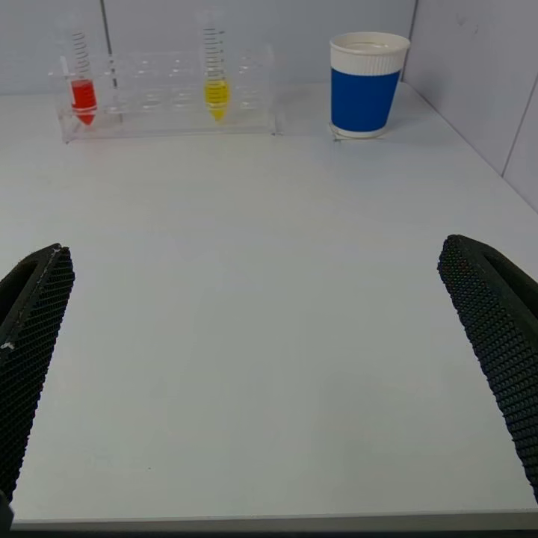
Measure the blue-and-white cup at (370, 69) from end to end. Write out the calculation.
True span ≈ 11.0 cm
Edges: (370, 32), (370, 137)
Apparent span = 137 - 32 = 105 px
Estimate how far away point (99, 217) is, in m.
0.41
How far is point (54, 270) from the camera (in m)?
0.11
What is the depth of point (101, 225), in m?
0.40
